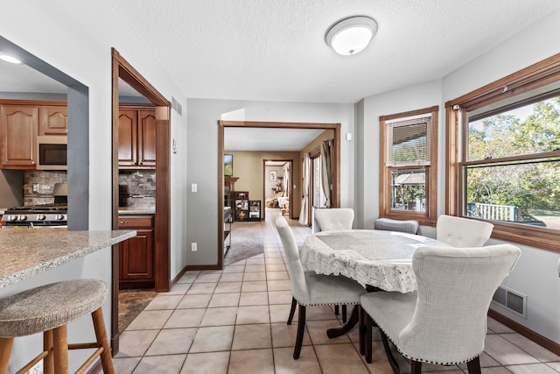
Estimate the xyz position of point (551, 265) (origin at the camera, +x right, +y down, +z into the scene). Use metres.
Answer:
(1.95, 0.57, 1.72)

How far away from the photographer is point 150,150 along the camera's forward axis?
287cm

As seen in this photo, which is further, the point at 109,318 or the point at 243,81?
the point at 243,81

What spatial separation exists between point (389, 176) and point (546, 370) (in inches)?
81.4

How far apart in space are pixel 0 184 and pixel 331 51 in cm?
384

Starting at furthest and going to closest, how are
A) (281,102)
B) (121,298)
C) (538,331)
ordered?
(281,102), (121,298), (538,331)

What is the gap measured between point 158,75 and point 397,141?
284 centimetres

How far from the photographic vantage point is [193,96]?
323cm

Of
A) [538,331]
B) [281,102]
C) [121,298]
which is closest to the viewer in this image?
[538,331]

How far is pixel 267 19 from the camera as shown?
1754 mm

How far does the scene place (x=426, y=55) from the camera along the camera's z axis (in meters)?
2.23

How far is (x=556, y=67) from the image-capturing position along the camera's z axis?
1691 millimetres

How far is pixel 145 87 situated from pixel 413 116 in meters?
2.91

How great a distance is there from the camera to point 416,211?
293 centimetres

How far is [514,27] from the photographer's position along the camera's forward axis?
185cm

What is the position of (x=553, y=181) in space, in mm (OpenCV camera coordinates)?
(2064, -40, 1803)

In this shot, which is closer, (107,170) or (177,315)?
(107,170)

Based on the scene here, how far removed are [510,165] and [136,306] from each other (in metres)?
3.69

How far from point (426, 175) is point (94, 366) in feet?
11.3

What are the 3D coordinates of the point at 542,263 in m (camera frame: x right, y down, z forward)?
(1.95, 0.57, 1.77)

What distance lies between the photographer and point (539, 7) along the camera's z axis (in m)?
1.64

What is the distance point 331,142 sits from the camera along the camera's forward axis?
15.5 feet

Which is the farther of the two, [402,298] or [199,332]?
[199,332]
